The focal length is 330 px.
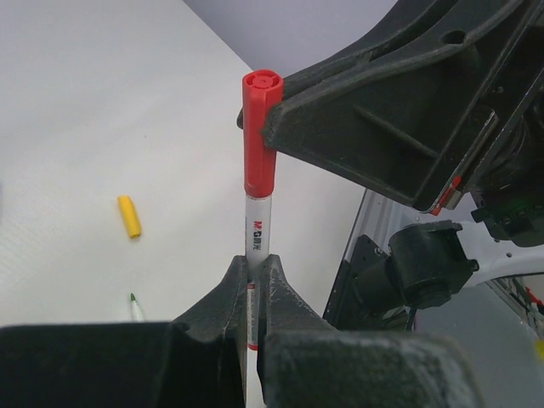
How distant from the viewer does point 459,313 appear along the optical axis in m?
0.604

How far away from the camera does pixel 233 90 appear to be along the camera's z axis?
1.722 feet

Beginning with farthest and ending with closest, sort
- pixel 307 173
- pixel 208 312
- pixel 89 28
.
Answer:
pixel 307 173 > pixel 89 28 > pixel 208 312

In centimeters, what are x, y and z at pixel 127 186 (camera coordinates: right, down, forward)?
(-15.1, -2.1, 33.2)

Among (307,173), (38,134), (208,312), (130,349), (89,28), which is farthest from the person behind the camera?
(307,173)

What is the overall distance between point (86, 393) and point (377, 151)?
4.78 inches

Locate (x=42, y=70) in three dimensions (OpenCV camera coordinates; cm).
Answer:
(-24.2, -14.2, 33.9)

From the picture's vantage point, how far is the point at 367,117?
11.7 centimetres

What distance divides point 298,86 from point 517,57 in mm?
95

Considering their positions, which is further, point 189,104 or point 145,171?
point 189,104

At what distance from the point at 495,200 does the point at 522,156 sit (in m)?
0.054

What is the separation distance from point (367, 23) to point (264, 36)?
0.608 feet

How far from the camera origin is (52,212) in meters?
0.277

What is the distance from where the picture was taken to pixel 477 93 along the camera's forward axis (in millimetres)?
128

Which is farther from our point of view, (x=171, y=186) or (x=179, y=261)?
(x=171, y=186)

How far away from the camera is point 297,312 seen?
86 mm

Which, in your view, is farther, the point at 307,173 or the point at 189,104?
the point at 307,173

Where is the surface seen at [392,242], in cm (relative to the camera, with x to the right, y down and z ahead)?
(13.8, 4.3, 39.3)

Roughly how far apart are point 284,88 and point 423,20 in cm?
7.1

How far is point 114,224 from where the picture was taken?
30.5 centimetres

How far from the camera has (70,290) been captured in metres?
0.258

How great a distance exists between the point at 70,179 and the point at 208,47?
35.0 centimetres

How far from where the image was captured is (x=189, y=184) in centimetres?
38.2
